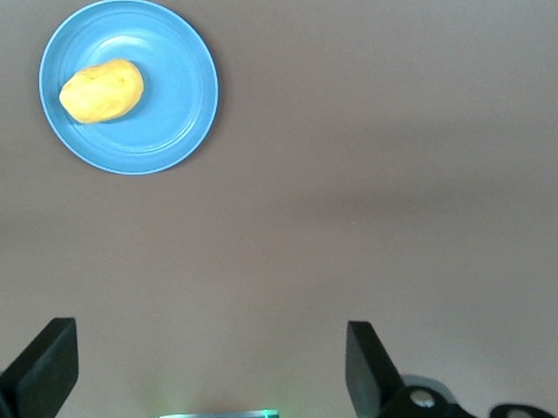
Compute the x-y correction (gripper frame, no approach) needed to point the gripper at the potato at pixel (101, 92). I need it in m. left: 0.139, up: 0.098
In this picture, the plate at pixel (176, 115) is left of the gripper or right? left
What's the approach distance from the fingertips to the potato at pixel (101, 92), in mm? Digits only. 337
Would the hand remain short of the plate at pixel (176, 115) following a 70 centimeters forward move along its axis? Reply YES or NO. NO
